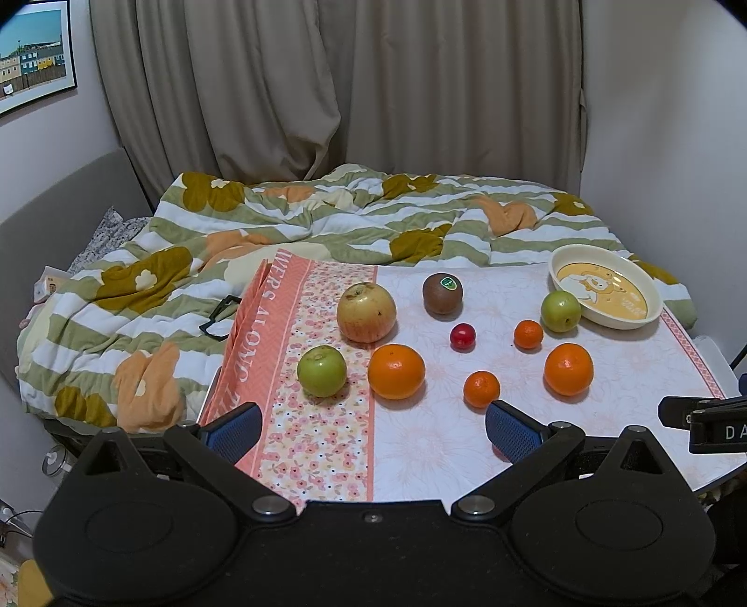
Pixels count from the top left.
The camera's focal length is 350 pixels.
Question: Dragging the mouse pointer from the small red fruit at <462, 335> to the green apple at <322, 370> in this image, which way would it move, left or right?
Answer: left

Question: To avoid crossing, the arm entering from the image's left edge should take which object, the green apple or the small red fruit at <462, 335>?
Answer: the green apple

